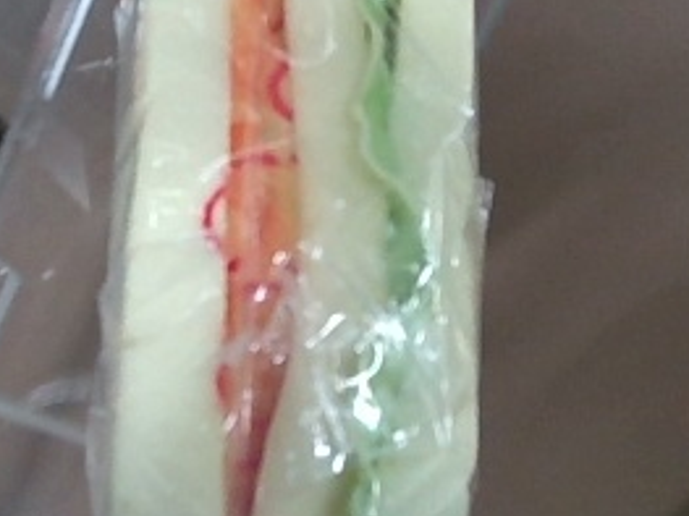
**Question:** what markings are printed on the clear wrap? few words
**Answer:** red curls and dots

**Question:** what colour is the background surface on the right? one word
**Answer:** Brown

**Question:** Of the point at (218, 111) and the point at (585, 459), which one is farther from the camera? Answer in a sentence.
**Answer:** Comparing the point at (585, 459) with the point at (218, 111), the object at greater depth is the point at (585, 459).

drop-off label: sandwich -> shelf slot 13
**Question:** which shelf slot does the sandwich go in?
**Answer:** The sandwich goes in shelf slot 13.

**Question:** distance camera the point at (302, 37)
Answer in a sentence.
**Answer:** Relative to the camera, the point at (302, 37) sits at a depth of 12.9 cm.

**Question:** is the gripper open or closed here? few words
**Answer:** can't tell, no clear gripper visible

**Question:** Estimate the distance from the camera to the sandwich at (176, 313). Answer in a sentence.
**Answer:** In camera coordinates, the sandwich at (176, 313) has a depth of 11.7 cm.

